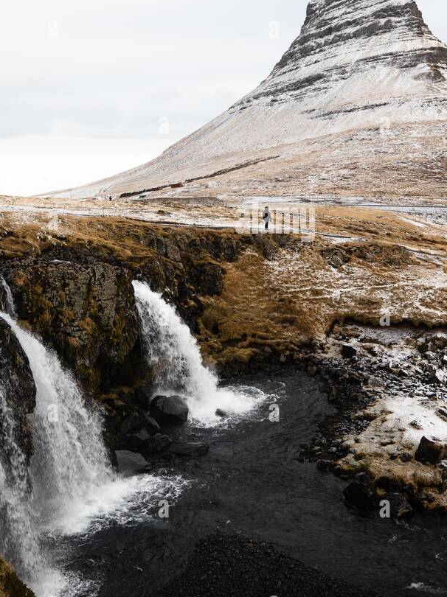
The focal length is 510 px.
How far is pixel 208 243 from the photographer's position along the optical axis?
145ft

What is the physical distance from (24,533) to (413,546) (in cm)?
1380

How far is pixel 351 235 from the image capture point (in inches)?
2131

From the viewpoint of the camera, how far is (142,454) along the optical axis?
25.7m

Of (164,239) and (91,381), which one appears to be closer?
(91,381)

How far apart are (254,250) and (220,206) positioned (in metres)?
28.1

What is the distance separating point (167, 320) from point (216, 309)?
6432 mm

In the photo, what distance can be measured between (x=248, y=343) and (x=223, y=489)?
1521 centimetres

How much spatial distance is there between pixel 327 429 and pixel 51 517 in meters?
13.2

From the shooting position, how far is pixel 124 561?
61.2ft

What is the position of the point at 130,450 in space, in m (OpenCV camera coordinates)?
(-4.36, 7.22, 25.64)

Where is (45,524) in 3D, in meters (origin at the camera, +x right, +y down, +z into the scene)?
(-6.63, 8.48, 20.81)

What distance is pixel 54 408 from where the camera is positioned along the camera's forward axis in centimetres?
2379

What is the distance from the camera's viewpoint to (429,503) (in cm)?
2021

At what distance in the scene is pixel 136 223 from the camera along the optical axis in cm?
4334

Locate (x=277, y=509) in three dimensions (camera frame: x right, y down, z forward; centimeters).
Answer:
(226, 842, 2101)

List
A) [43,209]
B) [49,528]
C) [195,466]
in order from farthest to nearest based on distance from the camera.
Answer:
[43,209], [195,466], [49,528]

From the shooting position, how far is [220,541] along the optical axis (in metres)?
19.3

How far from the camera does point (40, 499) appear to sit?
21679mm

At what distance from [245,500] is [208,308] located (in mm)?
19308

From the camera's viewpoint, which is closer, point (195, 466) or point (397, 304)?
point (195, 466)

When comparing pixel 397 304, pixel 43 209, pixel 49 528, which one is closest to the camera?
pixel 49 528

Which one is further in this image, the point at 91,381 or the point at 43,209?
the point at 43,209
